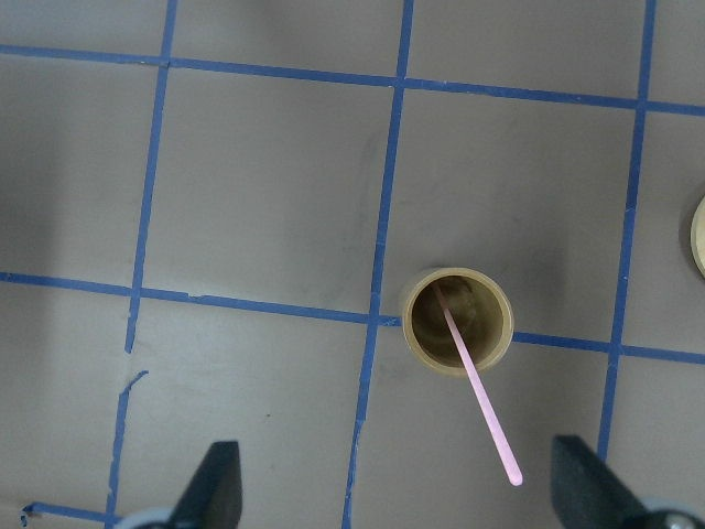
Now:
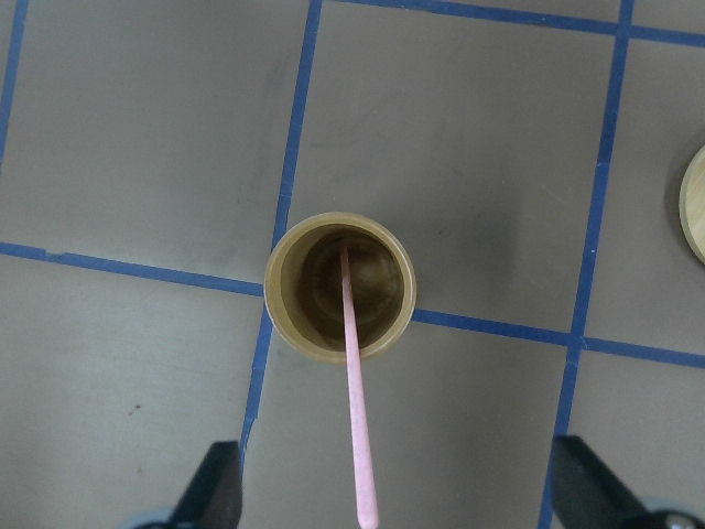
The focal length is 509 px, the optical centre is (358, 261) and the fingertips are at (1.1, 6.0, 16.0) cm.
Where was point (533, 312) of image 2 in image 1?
[581, 327]
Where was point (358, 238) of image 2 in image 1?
[445, 277]
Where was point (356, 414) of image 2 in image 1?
[489, 412]
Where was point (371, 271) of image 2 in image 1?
[455, 301]
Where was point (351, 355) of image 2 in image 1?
[472, 370]
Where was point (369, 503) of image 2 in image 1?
[515, 467]
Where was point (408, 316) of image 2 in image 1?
[508, 339]
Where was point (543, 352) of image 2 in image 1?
[590, 358]
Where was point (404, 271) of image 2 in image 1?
[502, 304]
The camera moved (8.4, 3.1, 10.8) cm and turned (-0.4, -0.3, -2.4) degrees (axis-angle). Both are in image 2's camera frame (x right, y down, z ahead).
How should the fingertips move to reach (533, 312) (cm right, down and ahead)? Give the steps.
Same point in image 1: (581, 327)
Lens distortion: small
With the camera's turn undone = (581, 327) rotated by (0.4, 0.3, 2.4) degrees = (581, 333)
Shift in x = 581 - 533 = 48 px
Pixels from centre = 581 - 358 = 223 px
Depth = (focal length × move right - pixels from centre × move ahead) / shift = (509 × 8.4 - 223 × 10.8) / 48 = (4275.6 - 2408.4) / 48 = 1867.2 / 48 = 38.9 cm
Right of the camera = (x - centre x) × depth / focal length = (533 - 358) × 38.9 / 509 = 13.4 cm
Down from the camera = (y - centre y) × depth / focal length = (312 - 261) × 38.9 / 509 = 3.9 cm
From the fingertips = (right, down, depth) - fingertips = (13.4, 3.9, 38.9) - (1.1, 6.0, 16.0) = (12.3, -2.1, 22.9) cm
Between the fingers? no
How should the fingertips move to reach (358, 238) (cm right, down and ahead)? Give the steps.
Same point in image 1: (445, 277)
Lens distortion: small
With the camera's turn undone = (445, 277) rotated by (0.4, 0.3, 2.4) degrees = (447, 277)
Shift in x = 447 - 358 = 89 px
Pixels from centre = 447 - 358 = 89 px
Depth = (focal length × move right - pixels from centre × move ahead) / shift = (509 × 8.4 - 89 × 10.8) / 89 = (4275.6 - 961.2) / 89 = 3314.4 / 89 = 37.2 cm
Right of the camera = (x - centre x) × depth / focal length = (358 - 358) × 37.2 / 509 = 0.0 cm
Down from the camera = (y - centre y) × depth / focal length = (238 - 261) × 37.2 / 509 = -1.7 cm
From the fingertips = (right, down, depth) - fingertips = (0.0, -1.7, 37.2) - (1.1, 6.0, 16.0) = (-1.1, -7.7, 21.2) cm
Between the fingers? no
